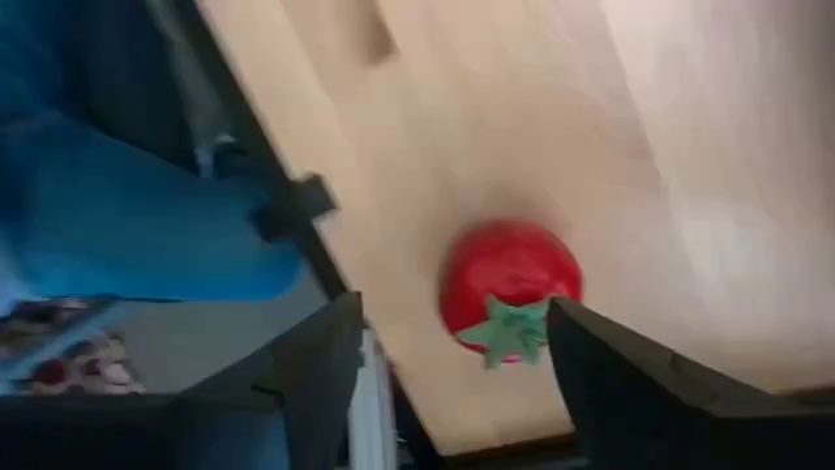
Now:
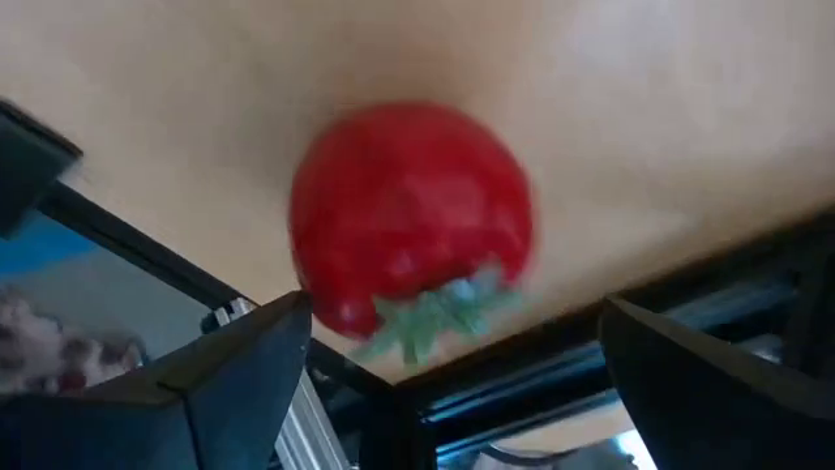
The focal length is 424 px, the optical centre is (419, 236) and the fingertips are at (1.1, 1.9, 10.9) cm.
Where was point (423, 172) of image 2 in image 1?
[527, 249]
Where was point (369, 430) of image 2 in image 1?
out of view
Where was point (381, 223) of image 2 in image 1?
[499, 264]
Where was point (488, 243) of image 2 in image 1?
[553, 293]
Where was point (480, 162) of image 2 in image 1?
[557, 256]
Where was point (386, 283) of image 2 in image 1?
[492, 297]
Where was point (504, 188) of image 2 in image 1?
[567, 273]
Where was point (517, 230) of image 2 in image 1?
[568, 293]
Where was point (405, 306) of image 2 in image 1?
[502, 305]
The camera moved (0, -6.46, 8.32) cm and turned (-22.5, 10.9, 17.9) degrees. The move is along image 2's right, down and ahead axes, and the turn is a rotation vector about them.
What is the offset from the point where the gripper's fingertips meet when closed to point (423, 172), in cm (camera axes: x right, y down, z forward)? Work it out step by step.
Match in image 1: (527, 249)
Lens distortion: small
Corrected for the turn = (527, 249) rotated by (22.5, -10.9, -17.9) degrees = (421, 56)
Disparity in y = 56 - 172 = -116 px
Pixels from centre = 56 - 236 = -180 px
Depth = (focal length * move down - pixels from centre * move ahead) / disparity = (424 * (-6.46) - (-180) * 8.32) / (-116) = (-2739.04 - (-1497.6)) / (-116) = -1241.44 / (-116) = 10.7 cm
Right of the camera = (x - centre x) * depth / focal length = (423 - 419) * 10.7 / 424 = 0.1 cm
Down from the camera = (y - centre y) * depth / focal length = (172 - 236) * 10.7 / 424 = -1.6 cm
Offset = (right, down, depth) - fingertips = (0.1, -1.6, 10.7) - (1.1, 1.9, 10.9) = (-1.0, -3.5, -0.2) cm
If I closed now, would that point be between the fingertips? no
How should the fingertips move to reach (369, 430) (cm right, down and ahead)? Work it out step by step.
Match in image 1: out of view, so can't triangulate
Depth: about 23.5 cm
Right of the camera = (x - centre x) * depth / focal length = (369 - 419) * 23.5 / 424 = -2.8 cm
Down from the camera = (y - centre y) * depth / focal length = (430 - 236) * 23.5 / 424 = 10.8 cm
Offset = (right, down, depth) - fingertips = (-2.8, 10.8, 23.5) - (1.1, 1.9, 10.9) = (-3.9, 8.9, 12.6) cm
If I closed now, would that point be between the fingertips? no
